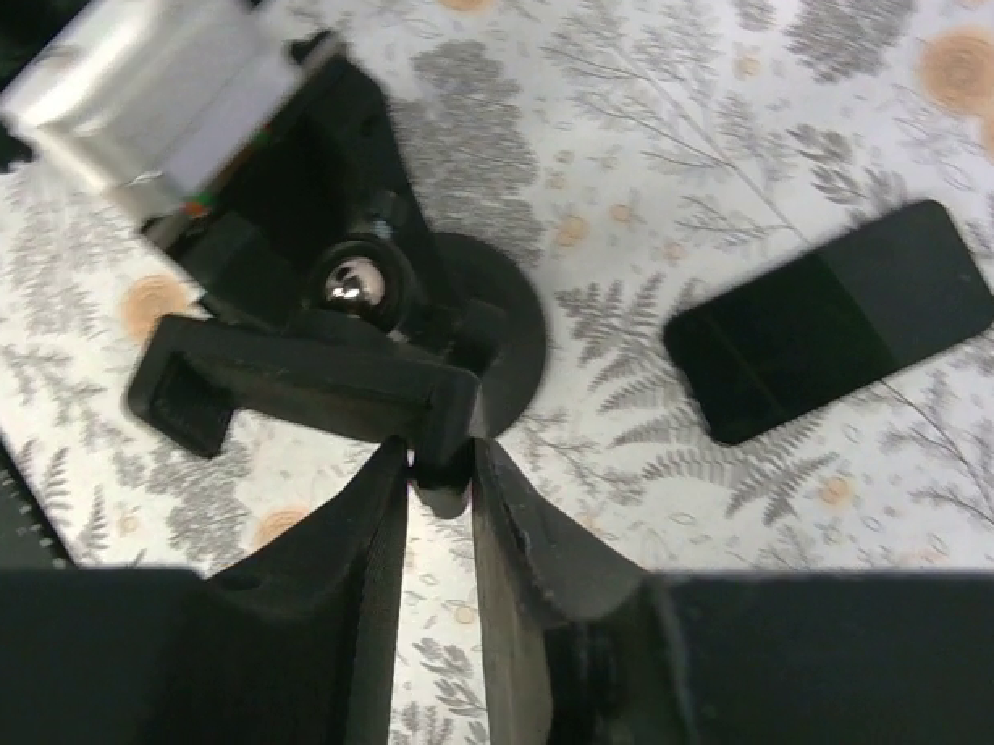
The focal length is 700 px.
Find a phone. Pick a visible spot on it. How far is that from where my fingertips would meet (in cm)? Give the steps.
Where the fingertips would meet: at (440, 451), depth ~ 14.9 cm
Phone: at (883, 299), depth ~ 33.4 cm
Forward = object depth - fingertip depth = 33.4 - 14.9 = 18.5 cm
Right of the fingertips ~ 21.2 cm
Down from the fingertips ~ -5.0 cm
Total distance = sqrt(forward**2 + right**2 + down**2) = sqrt(18.5**2 + 21.2**2 + (-5.0)**2) = 28.6 cm
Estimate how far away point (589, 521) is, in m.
0.355
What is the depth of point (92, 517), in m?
0.383
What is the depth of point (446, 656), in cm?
36.2
